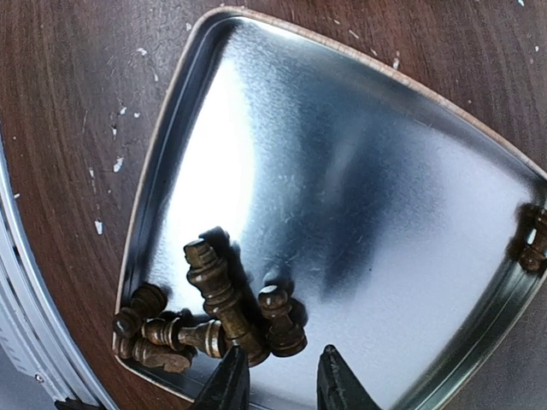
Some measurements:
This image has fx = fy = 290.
What is the distance between the camera and point (338,164)? The depth is 9.8 cm.
How far does point (109,310) lie from the point of view of this shot? Close to 12.9 cm.
Distance of point (198,49) from camera < 17 cm? Answer yes or no. yes
What's the depth of point (499,322) in this frame? I'd say 10.1 cm.
From this vantage point, how far off is point (455,230)? The camera is 9.9 cm from point (455,230).
How far from the camera would you say point (264,263) is? I'd estimate 11.0 cm.
From where this photo was taken, how far away is point (253,229)? About 10.7 cm.
What is the direct line distance between point (253,229) and point (198,49)? About 6.7 cm apart.
